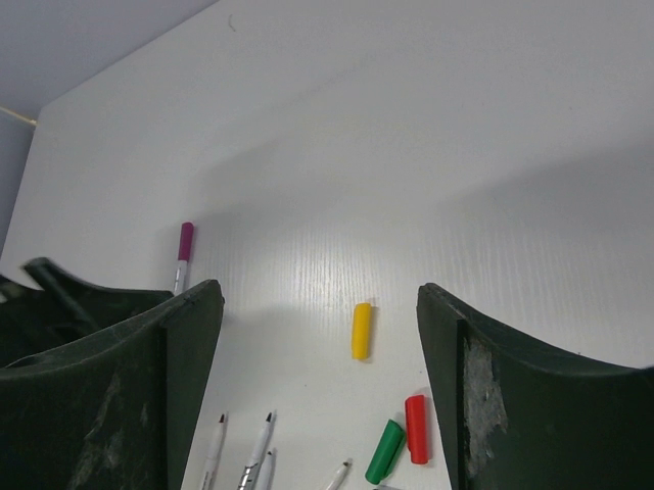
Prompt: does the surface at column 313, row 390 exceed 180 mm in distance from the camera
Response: yes

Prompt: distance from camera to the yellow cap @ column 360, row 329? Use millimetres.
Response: about 299 mm

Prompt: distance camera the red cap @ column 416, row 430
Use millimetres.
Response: about 260 mm

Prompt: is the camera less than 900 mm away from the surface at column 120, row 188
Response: yes

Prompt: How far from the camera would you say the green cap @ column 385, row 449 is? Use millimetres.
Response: about 265 mm

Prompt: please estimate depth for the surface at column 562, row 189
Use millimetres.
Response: about 265 mm

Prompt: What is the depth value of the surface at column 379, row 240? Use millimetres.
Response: about 321 mm

